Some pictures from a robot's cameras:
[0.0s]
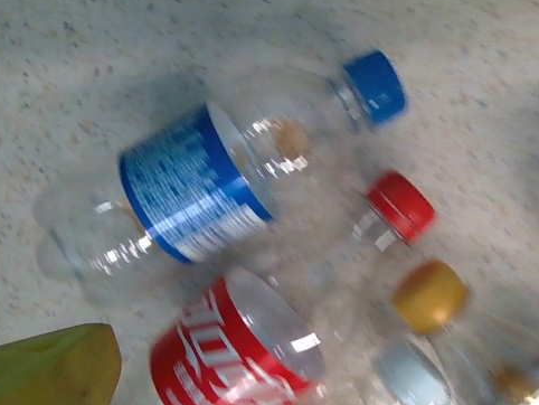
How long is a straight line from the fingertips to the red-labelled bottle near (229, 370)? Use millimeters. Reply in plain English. Distance from the claw tips to the red-labelled bottle near (229, 370) is estimated at 86 mm.
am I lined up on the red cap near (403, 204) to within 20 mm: no
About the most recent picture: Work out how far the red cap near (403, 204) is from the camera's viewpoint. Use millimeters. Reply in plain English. The red cap near (403, 204) appears at a camera distance of 180 mm.
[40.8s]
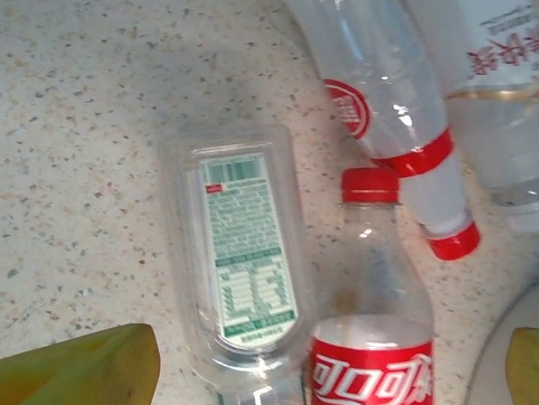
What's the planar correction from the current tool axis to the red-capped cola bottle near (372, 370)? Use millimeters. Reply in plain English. The in-plane displacement between the gripper axis and the red-capped cola bottle near (372, 370) amounts to 18 mm right and 84 mm down.
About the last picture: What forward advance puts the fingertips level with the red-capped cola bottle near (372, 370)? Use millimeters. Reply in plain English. The forward offset of the red-capped cola bottle near (372, 370) from the gripper's fingertips along the gripper's pointing direction is 67 mm.
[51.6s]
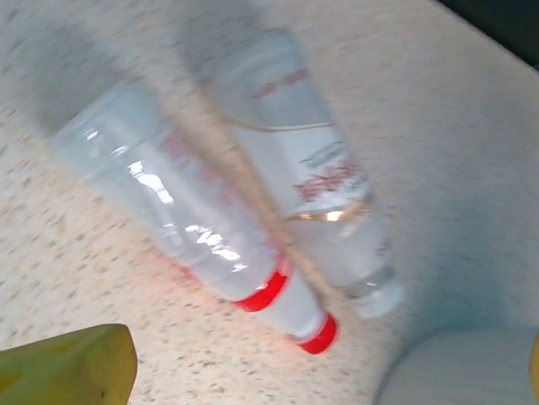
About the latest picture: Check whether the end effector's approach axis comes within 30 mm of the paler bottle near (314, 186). no
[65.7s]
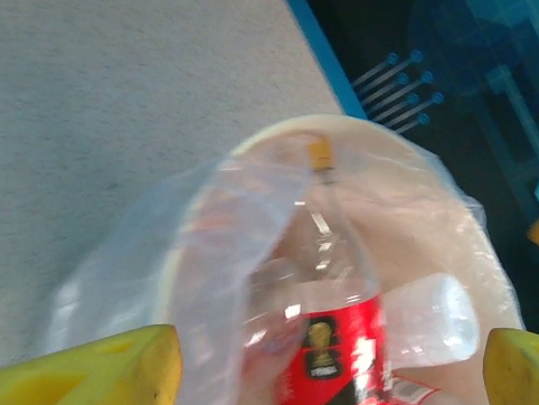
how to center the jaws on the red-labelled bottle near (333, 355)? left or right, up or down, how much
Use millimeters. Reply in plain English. The planar move that aligns the end effector with the red-labelled bottle near (333, 355) is 1 mm right and 105 mm down.
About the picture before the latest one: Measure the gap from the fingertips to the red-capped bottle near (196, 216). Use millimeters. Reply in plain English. Straight-line range from the fingertips to the red-capped bottle near (196, 216): 152 mm.
